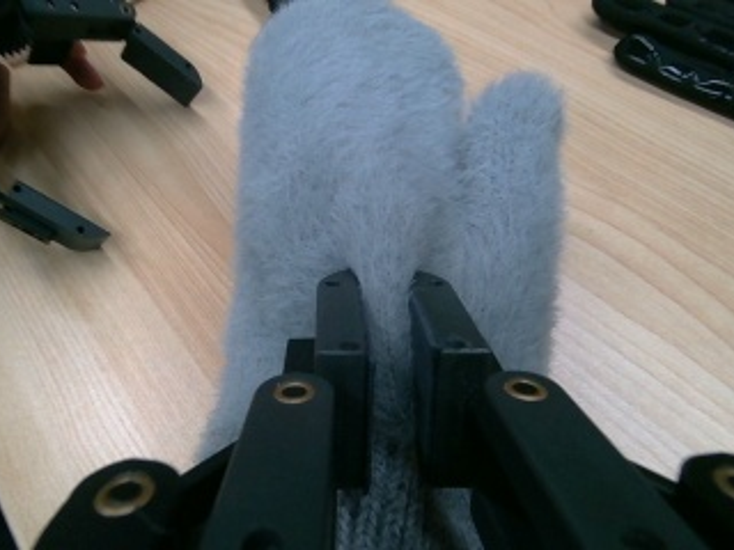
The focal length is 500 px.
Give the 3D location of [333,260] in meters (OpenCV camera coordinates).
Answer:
(-0.008, -0.003, 0.115)

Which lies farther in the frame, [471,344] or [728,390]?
[728,390]

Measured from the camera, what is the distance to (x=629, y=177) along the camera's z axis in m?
0.226

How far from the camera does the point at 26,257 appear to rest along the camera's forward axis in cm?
21.7

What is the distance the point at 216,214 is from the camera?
224mm

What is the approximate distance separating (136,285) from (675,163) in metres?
0.243

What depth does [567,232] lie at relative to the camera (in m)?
0.214

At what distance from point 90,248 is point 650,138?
259 mm

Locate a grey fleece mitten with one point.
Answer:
(393, 147)

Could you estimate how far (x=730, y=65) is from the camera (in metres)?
0.241

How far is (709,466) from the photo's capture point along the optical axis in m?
0.058

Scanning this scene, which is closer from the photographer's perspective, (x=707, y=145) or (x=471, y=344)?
(x=471, y=344)

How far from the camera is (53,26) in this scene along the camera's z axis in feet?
0.687

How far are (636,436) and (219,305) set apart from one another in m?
0.160

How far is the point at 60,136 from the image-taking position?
254 mm

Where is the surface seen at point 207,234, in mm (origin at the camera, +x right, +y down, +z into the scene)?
(-71, -18, 219)

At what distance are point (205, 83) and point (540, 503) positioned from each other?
27.4cm

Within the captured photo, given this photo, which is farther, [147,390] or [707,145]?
[707,145]
